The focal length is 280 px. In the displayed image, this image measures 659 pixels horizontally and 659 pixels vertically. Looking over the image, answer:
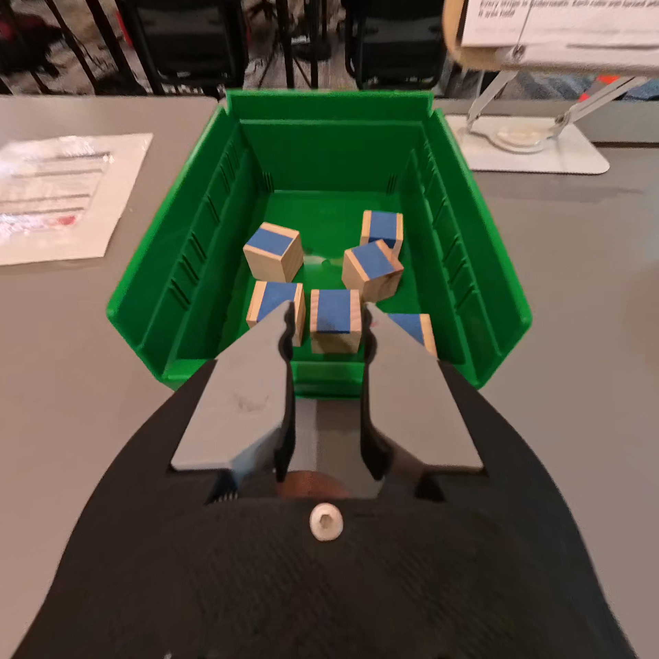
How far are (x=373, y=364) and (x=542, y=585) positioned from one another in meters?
0.06

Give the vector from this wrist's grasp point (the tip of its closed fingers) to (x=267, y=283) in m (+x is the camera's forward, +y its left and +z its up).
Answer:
(0.074, 0.051, 0.023)

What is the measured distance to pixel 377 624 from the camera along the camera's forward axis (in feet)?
0.13

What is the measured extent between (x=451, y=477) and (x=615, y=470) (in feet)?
0.73

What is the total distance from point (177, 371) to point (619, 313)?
38.1 cm

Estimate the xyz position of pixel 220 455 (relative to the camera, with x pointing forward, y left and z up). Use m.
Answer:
(0.064, 0.025, -0.029)

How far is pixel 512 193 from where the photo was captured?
0.36 metres

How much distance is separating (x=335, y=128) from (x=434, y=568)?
363mm

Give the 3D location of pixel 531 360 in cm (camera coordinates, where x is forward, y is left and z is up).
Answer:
(23.6, -17.2, -2.7)

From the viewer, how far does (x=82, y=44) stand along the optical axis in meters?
2.79

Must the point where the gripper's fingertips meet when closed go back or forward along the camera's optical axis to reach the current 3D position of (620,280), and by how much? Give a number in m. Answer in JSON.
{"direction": "forward", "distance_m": 0.130}

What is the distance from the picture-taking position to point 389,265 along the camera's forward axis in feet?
0.78

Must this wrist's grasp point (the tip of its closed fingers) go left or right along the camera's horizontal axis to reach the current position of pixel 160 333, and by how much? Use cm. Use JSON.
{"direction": "left", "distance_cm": 10.5}

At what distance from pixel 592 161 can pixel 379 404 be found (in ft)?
1.81

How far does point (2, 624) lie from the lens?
152 millimetres

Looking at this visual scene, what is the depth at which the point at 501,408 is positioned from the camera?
0.704 ft

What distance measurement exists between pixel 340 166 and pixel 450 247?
0.648 feet

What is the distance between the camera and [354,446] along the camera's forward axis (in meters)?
0.20

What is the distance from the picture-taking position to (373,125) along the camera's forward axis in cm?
29.8

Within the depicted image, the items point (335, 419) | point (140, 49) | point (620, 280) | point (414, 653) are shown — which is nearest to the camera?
point (414, 653)

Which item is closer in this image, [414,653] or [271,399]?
[414,653]

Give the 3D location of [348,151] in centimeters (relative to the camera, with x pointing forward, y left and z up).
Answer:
(32.0, -2.2, 20.6)

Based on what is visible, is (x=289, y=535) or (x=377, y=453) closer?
(x=289, y=535)

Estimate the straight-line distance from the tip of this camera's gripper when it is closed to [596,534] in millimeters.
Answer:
220

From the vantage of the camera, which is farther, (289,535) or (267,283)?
(267,283)

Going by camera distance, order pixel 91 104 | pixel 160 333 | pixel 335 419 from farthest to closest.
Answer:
pixel 91 104 > pixel 335 419 > pixel 160 333

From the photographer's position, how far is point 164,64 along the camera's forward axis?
1556 millimetres
